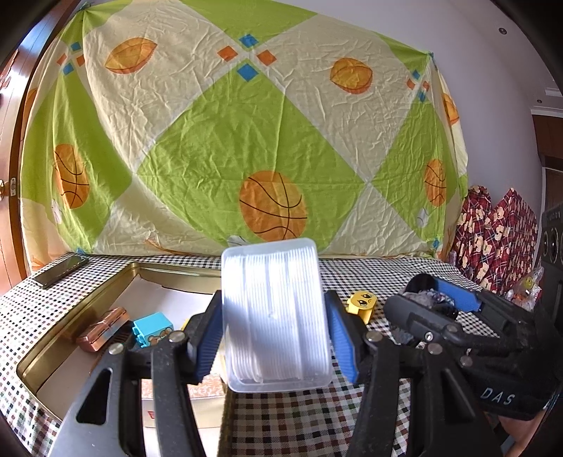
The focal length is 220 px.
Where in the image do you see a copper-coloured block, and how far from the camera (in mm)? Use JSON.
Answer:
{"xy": [102, 329], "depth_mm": 160}

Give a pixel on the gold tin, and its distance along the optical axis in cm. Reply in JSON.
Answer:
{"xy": [108, 284], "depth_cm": 22.8}

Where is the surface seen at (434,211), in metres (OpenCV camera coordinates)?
(0.526, -0.095, 0.567)

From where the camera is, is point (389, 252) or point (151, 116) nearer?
point (151, 116)

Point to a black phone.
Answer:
[62, 271]

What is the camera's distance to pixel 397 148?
0.491 m

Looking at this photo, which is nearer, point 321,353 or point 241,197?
point 321,353

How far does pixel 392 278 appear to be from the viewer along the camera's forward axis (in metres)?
0.452

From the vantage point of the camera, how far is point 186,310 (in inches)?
10.92

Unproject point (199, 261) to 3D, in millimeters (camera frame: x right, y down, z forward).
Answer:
(-171, 47, 463)

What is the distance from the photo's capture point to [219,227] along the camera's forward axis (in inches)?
17.95

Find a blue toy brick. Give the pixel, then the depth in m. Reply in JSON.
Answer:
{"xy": [153, 329], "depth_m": 0.185}

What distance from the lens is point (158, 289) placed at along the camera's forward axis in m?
0.306

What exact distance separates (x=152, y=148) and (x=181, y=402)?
0.461 metres

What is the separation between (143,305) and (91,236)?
290 millimetres

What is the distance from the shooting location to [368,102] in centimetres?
44.1

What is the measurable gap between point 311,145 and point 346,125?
11.4 centimetres

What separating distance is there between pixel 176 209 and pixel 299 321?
413mm

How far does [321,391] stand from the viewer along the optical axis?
17.0 cm

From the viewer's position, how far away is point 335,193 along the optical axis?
48.4 cm

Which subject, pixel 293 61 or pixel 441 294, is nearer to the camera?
pixel 441 294
